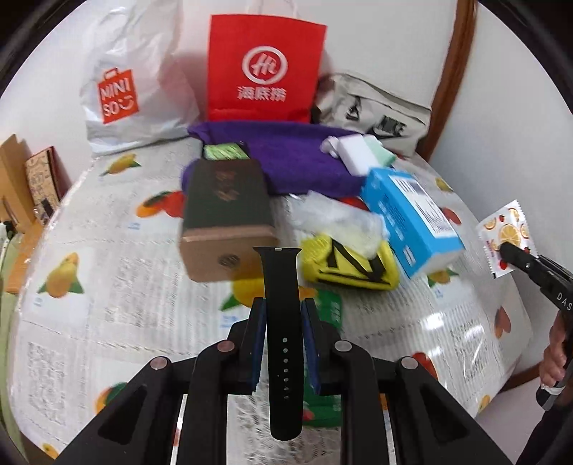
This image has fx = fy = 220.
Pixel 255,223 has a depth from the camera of 17.1cm.
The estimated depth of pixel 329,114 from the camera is 45.0cm.
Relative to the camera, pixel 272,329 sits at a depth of 11.8cm.
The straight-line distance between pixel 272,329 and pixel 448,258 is 24.1cm.
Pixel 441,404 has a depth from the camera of 4.3cm.
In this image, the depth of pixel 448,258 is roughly 22.1cm.
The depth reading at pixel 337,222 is 24.7cm.
